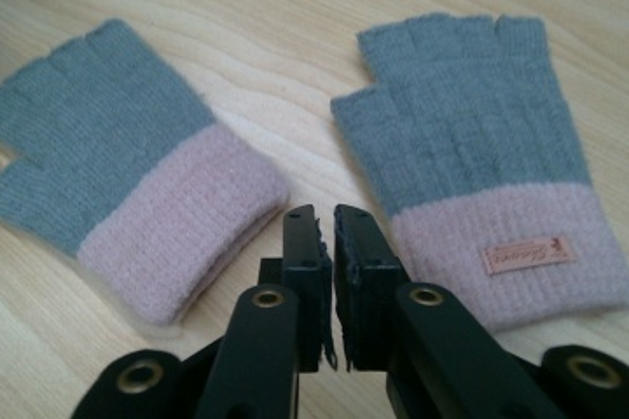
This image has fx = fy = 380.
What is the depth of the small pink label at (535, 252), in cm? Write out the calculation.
Physical size ~ 3.0 cm
Endpoints: (485, 261), (566, 247)
Apparent size = sqrt((566 - 485)**2 + (261 - 247)**2) = 82 px
Distance = focal length * physical size / apparent size = 380 * 3.0 / 82 = 13.9 cm
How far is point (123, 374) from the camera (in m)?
0.055
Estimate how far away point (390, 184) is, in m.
0.158
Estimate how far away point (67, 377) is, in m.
0.147
